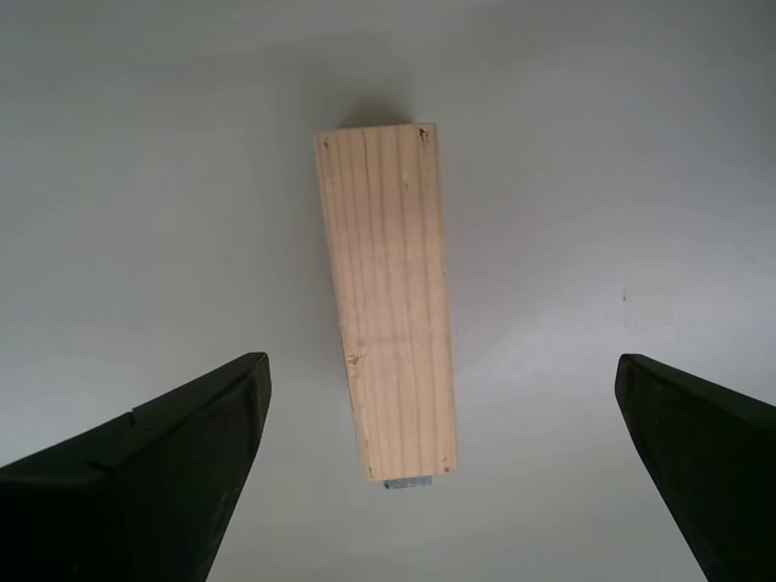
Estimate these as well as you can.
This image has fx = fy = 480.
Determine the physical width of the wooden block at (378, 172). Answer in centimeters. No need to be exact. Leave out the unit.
3
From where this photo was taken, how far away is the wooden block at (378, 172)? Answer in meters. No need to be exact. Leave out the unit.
0.14
